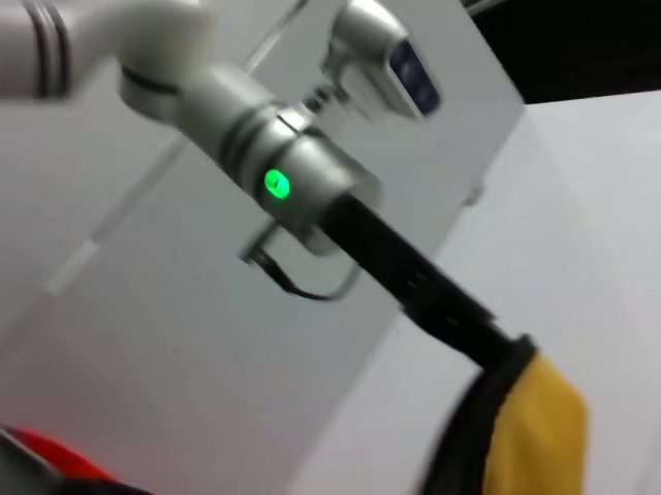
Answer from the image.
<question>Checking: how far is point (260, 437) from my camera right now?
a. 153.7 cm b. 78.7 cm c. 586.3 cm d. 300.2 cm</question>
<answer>b</answer>
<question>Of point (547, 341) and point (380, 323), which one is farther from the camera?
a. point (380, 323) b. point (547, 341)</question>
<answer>a</answer>
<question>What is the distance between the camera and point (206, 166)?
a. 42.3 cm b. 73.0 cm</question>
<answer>b</answer>
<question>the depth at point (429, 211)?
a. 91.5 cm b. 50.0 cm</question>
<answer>a</answer>
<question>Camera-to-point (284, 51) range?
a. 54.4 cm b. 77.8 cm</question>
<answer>b</answer>
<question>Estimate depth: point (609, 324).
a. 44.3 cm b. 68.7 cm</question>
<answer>b</answer>
